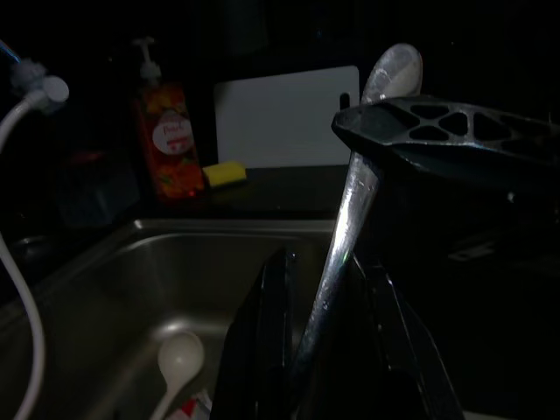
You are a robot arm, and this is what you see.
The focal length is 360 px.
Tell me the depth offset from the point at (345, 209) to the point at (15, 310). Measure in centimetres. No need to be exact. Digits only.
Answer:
31
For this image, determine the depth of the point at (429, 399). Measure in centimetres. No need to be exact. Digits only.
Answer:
6
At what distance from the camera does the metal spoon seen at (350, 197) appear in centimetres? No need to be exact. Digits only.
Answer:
10
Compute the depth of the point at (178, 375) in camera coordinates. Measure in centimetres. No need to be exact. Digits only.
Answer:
53
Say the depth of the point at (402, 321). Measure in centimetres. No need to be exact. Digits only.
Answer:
7
